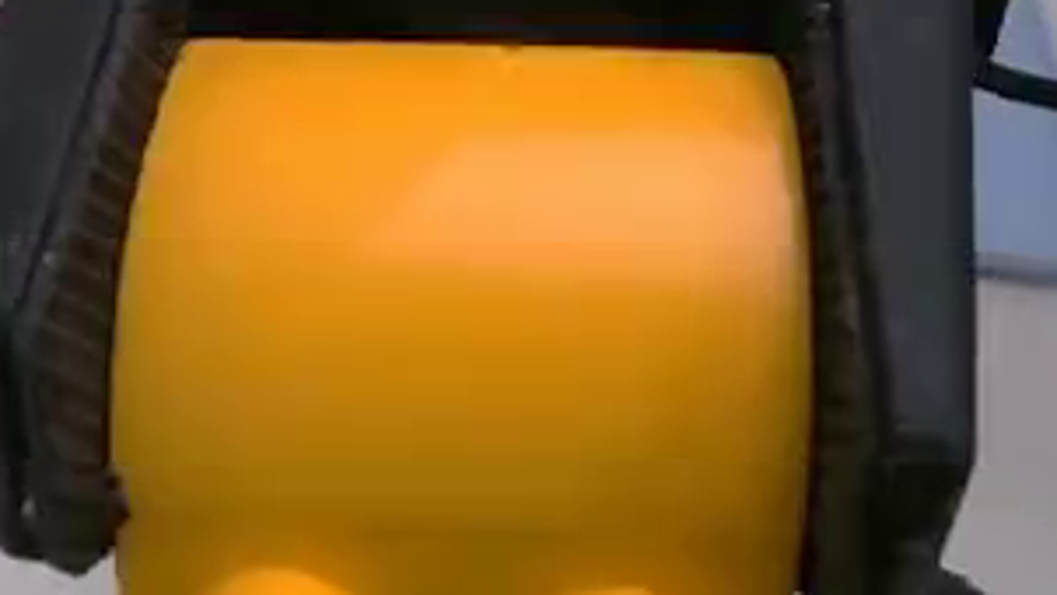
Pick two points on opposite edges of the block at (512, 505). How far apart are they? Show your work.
True size ~ 3.2 cm
Endpoints: (127, 505), (803, 505)
Size in the image = 803 - 127 = 676 px
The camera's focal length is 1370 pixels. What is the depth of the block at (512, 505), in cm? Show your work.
Depth = focal length * true size / size in the image = 1370 * 3.2 / 676 = 6.5 cm
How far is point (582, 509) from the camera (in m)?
0.064
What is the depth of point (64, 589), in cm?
35.2
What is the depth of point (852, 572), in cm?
6.0
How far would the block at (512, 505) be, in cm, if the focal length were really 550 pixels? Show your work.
Depth = focal length * true size / size in the image = 550 * 3.2 / 676 = 2.6 cm
